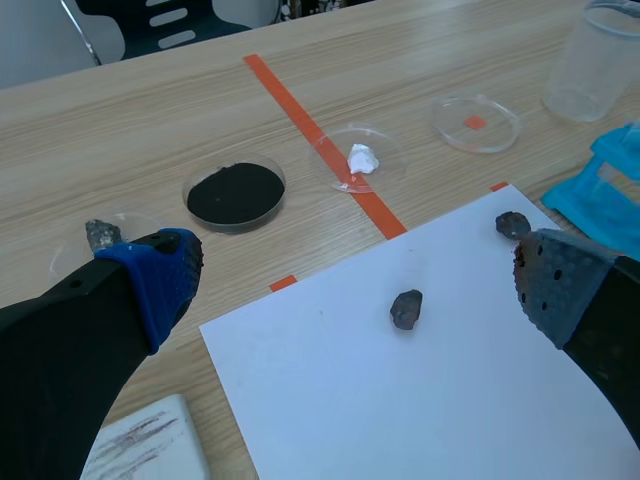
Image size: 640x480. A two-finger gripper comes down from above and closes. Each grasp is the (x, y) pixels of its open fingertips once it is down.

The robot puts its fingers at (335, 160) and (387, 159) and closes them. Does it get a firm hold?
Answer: Yes

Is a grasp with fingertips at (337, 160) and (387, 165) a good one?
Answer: Yes

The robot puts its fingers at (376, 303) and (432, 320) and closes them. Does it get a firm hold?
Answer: Yes

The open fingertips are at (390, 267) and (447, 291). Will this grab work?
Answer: No

